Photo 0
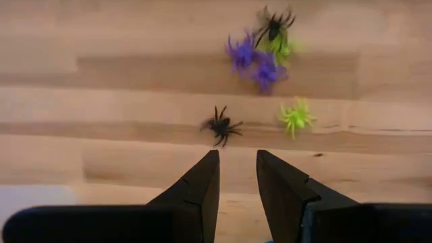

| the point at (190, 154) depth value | 18.9cm |
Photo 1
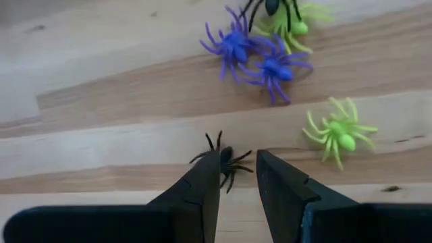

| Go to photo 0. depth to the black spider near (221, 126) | 18.2cm |
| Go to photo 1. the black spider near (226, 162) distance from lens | 12.1cm |
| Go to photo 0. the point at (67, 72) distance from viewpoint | 18.0cm |
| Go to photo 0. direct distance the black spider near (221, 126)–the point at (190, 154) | 3.7cm |
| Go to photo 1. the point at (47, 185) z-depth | 15.7cm |
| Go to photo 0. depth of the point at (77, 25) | 17.2cm |
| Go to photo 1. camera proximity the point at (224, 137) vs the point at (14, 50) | the point at (224, 137) |
